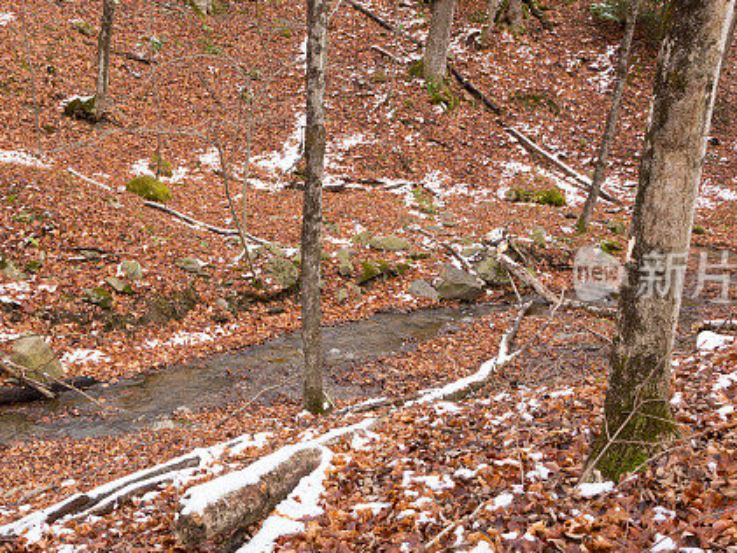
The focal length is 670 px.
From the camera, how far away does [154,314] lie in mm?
10961

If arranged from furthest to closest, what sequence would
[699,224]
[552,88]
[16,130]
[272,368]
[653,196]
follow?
[552,88] > [699,224] > [16,130] > [272,368] > [653,196]

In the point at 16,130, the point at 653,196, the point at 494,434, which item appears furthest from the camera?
the point at 16,130

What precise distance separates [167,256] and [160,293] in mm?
1001

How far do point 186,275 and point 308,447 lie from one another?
23.4 feet

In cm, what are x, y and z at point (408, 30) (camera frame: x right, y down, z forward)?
(121, -813, 2258)

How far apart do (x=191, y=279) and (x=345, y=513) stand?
26.3 ft

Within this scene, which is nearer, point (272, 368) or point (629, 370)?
point (629, 370)

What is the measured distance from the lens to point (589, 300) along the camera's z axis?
13486mm

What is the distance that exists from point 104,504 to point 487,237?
11.3 meters

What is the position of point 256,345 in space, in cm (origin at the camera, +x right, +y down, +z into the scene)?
(-191, 116, 1108)

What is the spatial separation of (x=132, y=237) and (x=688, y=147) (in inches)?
395

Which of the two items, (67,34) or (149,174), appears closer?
(149,174)

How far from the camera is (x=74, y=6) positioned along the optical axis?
19112 millimetres

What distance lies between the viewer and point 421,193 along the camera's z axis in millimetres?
17284

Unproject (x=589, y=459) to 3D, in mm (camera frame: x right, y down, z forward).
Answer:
(1384, 1180, 4613)

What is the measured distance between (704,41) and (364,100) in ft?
54.2

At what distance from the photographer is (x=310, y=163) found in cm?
732

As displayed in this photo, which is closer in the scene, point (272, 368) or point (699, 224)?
point (272, 368)

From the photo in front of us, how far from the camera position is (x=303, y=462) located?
521 centimetres

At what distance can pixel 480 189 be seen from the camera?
718 inches

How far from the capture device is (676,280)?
4304 mm

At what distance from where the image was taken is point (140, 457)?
7.33 m
